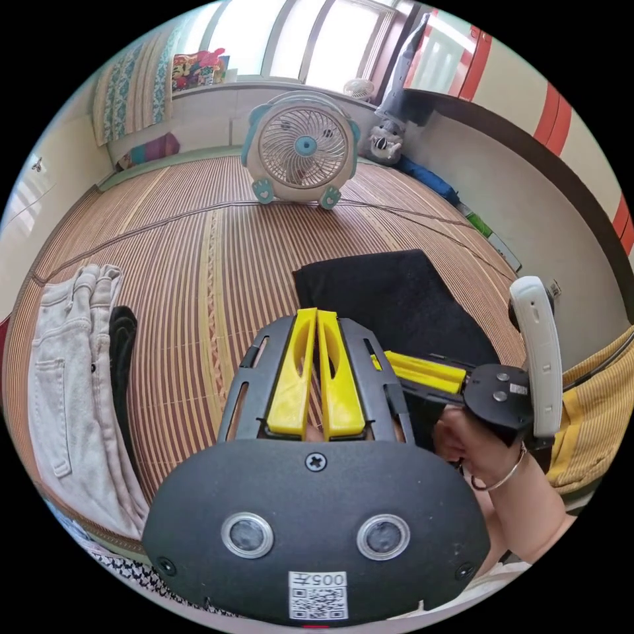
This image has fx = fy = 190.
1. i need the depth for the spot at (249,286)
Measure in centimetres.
approx. 32.0 centimetres
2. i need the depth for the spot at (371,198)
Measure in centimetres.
approx. 65.8 centimetres
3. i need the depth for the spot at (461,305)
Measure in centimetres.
approx. 42.6 centimetres
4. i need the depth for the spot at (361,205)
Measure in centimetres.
approx. 59.4 centimetres
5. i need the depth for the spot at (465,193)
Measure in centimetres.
approx. 100.4 centimetres
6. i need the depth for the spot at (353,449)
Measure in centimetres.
approx. 5.1 centimetres
